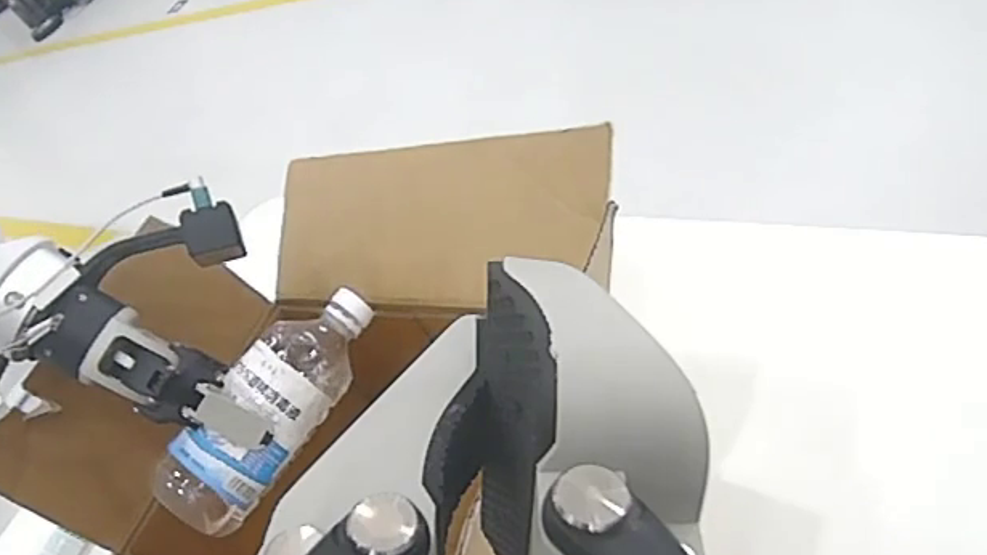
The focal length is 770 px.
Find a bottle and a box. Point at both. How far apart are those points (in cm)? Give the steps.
Bottle: at (292, 371), depth: about 49.3 cm
Box: at (414, 230), depth: about 55.6 cm
Difference across the image: about 12.1 cm
Depth difference = 55.6 - 49.3 = 6.3 cm
Total distance = sqrt(difference across the image^2 + depth difference^2) = sqrt(12.1^2 + 6.3^2) = 13.6 cm
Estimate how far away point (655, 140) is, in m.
1.81
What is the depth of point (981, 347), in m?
0.52
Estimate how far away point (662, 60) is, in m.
1.99
